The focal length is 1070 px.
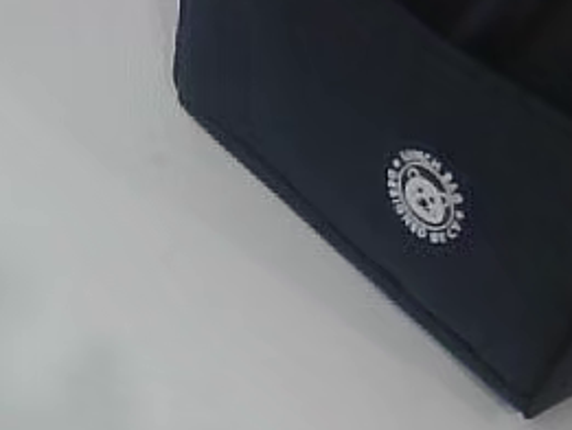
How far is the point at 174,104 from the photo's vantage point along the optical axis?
1.595 feet

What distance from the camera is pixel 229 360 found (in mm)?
400

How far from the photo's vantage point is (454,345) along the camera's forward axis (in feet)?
1.31

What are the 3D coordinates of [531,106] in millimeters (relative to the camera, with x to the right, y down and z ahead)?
(70, -31, 317)

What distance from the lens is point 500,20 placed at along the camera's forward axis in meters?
0.32

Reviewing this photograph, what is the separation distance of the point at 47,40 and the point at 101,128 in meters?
0.06

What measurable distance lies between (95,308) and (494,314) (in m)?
0.15

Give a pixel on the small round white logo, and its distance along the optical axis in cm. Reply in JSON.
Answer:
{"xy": [430, 189], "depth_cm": 36.5}

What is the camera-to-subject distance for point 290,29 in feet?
1.29

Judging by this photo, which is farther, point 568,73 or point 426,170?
point 426,170

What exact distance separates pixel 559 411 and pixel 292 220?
0.13 metres

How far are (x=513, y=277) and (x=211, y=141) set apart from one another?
16.7 cm

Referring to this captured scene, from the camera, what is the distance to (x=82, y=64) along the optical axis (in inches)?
19.68

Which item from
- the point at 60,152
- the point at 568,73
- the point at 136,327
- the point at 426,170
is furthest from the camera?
the point at 60,152

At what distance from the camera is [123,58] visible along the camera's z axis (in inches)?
19.81

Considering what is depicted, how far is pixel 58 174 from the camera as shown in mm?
457

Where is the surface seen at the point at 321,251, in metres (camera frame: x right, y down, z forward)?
(0.014, 0.015, 0.437)

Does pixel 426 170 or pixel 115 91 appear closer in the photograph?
pixel 426 170
